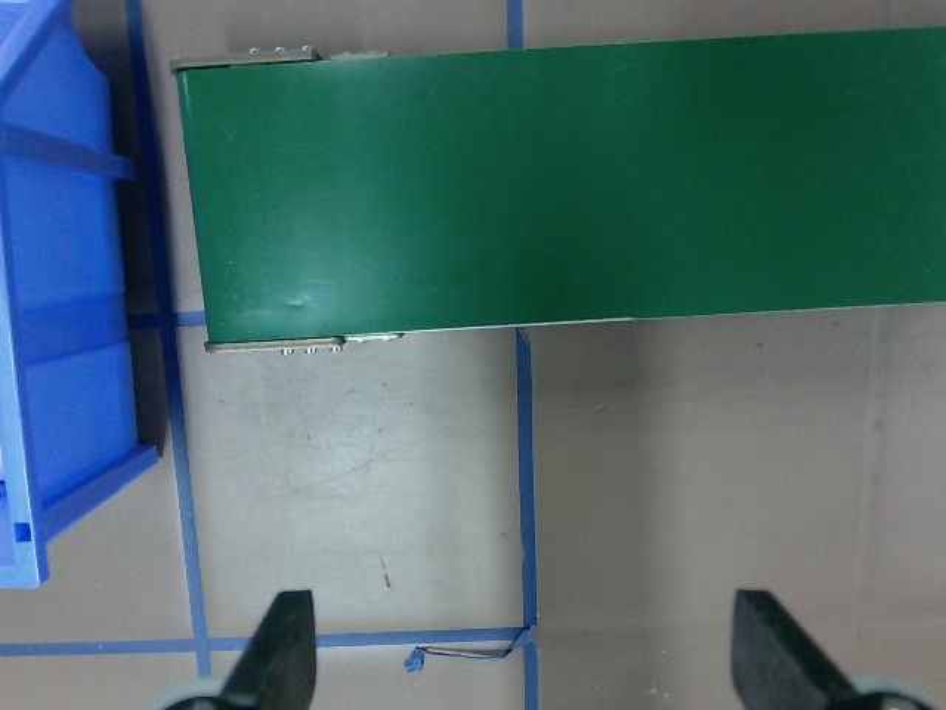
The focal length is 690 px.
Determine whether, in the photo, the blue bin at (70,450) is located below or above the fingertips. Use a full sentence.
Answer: The blue bin at (70,450) appears above the fingertips in the photo.
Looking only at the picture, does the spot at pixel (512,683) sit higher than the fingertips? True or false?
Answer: False.
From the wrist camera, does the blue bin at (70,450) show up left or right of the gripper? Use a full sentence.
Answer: Relative to the end effector, the blue bin falls on the left.
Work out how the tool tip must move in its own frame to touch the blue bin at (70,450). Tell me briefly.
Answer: Shift 24.5cm left, 2.1cm down and 22.5cm forward.
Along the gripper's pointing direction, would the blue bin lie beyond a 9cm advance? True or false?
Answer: true
